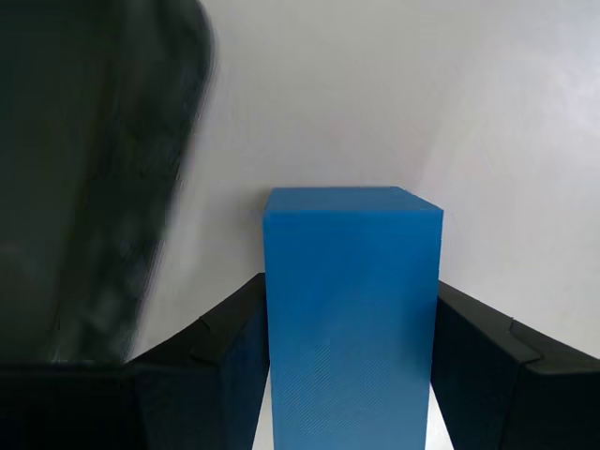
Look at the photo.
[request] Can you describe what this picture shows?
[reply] Two dark gripper fingers hold a blue block over a pale surface, with a blurry dark object at the left.
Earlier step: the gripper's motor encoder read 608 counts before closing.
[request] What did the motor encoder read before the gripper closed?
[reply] It read 608 counts.
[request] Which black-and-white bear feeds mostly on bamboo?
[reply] The giant panda
[request] Estimate the camera's range to the block at pixel (352, 309). Measure in centimeters. A rough figure will do. Leave out the unit.
[reply] 8
[request] Determine whether the point at (247, 149) is positioned at a distance of less than 5 centimeters from the camera. (Y/N)
[reply] N.
[request] Find the distance between the point at (556, 230) and the block at pixel (352, 309). Measure in centimeters. A rough figure will do. Leave out the unit.
[reply] 8
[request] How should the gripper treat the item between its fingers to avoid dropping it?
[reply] Keep a firm, steady grip
